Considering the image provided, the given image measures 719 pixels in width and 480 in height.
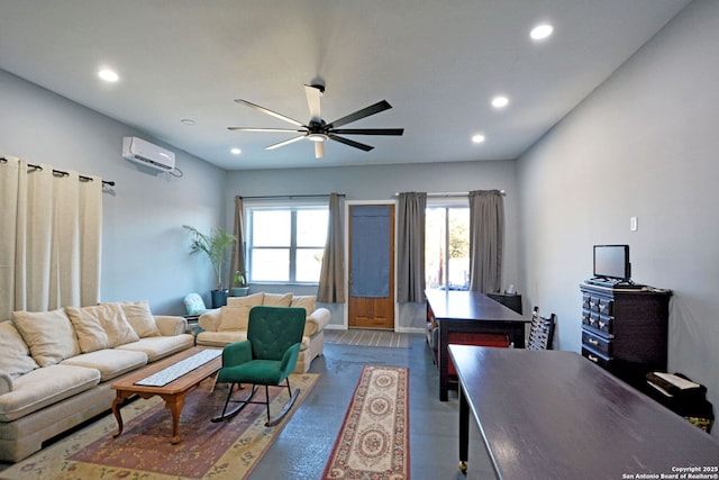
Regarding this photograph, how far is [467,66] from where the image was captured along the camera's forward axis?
281 centimetres

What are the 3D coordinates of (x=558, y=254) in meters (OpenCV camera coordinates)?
(2.49, 0.18, 4.07)

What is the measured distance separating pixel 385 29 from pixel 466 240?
13.5ft

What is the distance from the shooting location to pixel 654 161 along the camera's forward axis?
96.7 inches

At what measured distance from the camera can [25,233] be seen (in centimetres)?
300

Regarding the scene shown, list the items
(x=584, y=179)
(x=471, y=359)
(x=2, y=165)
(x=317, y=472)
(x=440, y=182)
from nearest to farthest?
(x=471, y=359) → (x=317, y=472) → (x=2, y=165) → (x=584, y=179) → (x=440, y=182)

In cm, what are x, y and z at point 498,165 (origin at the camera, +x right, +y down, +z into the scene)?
(240, -128, 564)

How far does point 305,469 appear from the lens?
6.86 ft

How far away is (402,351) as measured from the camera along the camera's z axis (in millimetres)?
4621

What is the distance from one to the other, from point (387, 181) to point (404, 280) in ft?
5.94

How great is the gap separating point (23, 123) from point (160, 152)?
1434 mm

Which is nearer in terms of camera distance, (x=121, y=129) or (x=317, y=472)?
(x=317, y=472)

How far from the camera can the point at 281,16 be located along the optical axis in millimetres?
2215

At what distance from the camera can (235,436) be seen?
8.06ft

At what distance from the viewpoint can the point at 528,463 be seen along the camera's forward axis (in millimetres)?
872

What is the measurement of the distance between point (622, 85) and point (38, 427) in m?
5.20

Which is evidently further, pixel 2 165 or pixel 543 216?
pixel 543 216

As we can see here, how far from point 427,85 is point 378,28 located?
96 cm

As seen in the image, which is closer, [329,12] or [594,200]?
[329,12]

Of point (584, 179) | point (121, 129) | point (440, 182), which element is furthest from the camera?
point (440, 182)

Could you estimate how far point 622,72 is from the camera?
2.78 m

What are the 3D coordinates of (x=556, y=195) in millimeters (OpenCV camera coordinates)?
(2498, -569, 4129)

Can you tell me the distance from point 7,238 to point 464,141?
513cm
